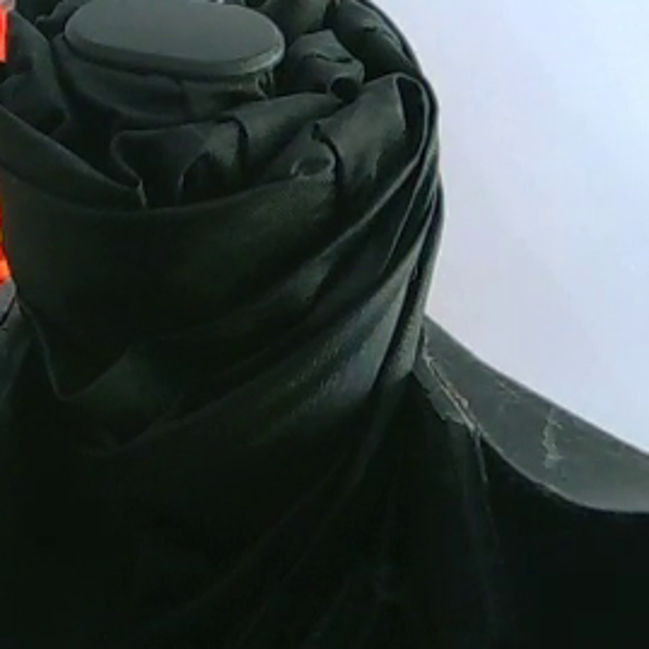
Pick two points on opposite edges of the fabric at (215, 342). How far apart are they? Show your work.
Real size ≈ 4.7 cm
Edges: (29, 379), (422, 301)
Size in pixels = √((422 - 29)² + (379 - 301)²) = 401 px
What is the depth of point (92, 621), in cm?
10.9
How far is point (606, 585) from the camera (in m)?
0.06
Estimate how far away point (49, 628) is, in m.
0.11
